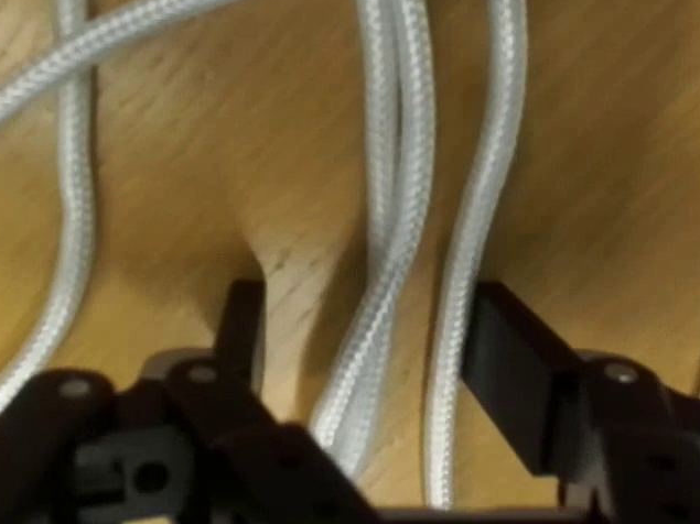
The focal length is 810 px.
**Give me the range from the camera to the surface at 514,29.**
149 millimeters

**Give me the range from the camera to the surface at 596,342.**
178 millimeters

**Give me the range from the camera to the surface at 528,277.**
170 millimeters

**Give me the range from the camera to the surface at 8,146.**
144 millimeters

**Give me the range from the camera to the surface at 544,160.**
161 millimeters

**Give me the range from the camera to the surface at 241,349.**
135 millimeters

